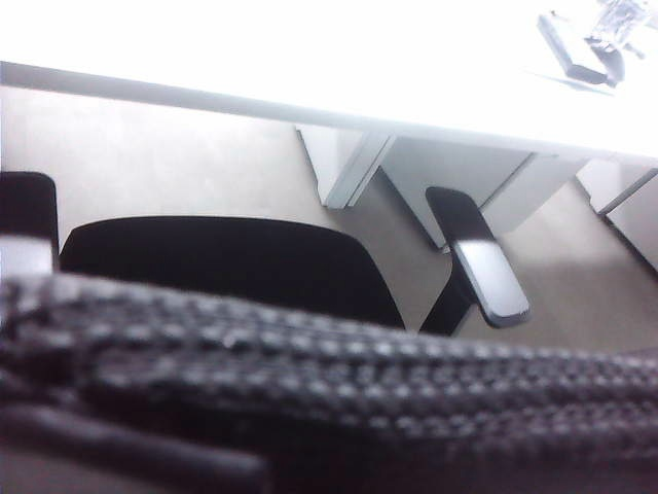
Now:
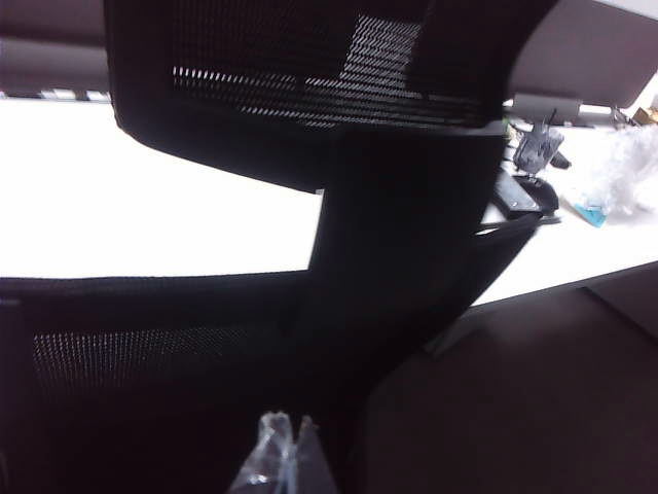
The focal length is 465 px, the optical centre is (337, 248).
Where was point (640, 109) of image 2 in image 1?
out of view
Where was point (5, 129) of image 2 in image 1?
out of view
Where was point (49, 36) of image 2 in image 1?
out of view
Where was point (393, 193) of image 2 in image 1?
out of view
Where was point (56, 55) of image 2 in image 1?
out of view
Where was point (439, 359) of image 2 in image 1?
hidden
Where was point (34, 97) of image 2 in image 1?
out of view
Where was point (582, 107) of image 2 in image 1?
out of view
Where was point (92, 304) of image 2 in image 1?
out of view
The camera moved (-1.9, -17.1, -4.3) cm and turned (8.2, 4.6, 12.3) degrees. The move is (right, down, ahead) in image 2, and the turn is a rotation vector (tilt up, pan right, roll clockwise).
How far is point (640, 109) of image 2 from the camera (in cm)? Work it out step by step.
Same point in image 1: out of view, so can't triangulate
Depth ≈ 181.6 cm
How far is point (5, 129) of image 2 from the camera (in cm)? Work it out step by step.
Same point in image 1: out of view, so can't triangulate
Depth ≈ 68.0 cm
